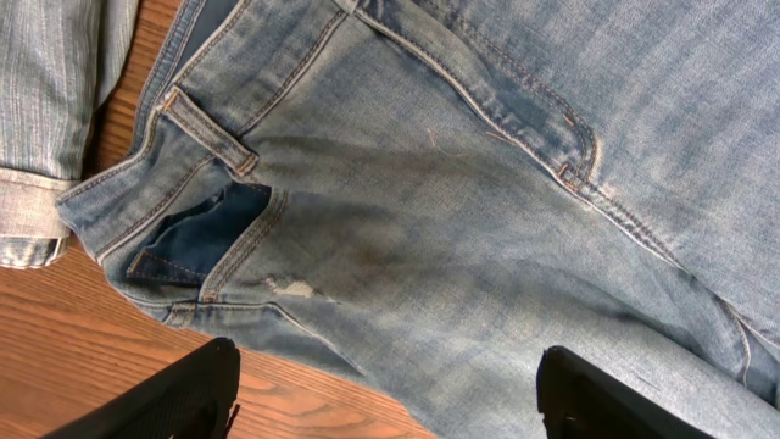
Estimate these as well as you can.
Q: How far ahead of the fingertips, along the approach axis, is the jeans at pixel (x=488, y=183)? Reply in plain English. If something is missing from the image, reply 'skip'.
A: The jeans at pixel (x=488, y=183): 12.1 cm.
